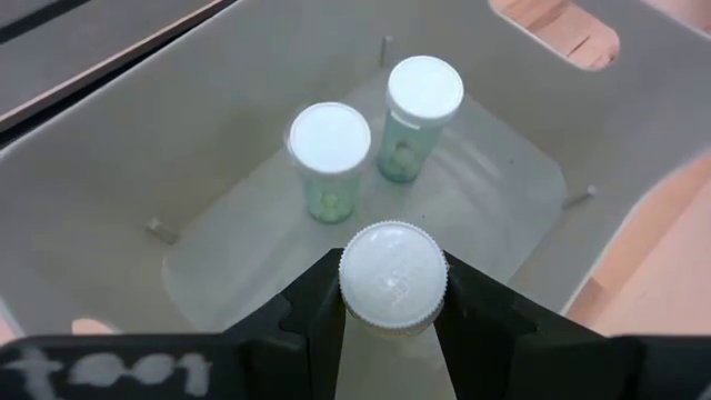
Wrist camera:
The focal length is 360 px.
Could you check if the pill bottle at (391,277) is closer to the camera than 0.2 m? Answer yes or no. yes
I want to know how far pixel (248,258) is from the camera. 164 mm
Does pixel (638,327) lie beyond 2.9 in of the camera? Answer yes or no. yes
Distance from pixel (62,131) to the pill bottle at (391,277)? 103 mm
